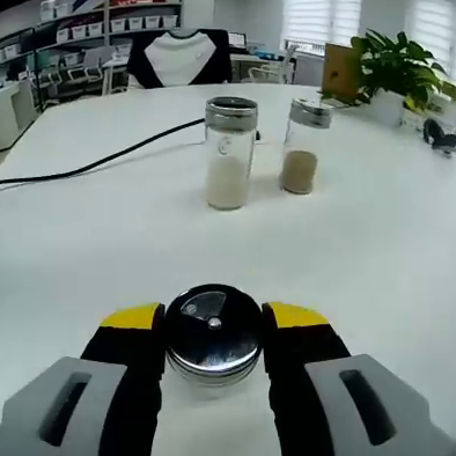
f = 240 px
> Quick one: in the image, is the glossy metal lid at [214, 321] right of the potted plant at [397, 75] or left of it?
left
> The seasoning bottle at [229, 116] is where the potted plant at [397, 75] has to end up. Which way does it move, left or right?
left
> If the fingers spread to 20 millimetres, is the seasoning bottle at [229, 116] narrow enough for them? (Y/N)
N
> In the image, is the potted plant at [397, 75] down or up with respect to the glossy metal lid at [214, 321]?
up
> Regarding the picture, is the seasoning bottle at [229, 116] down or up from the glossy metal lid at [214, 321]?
up
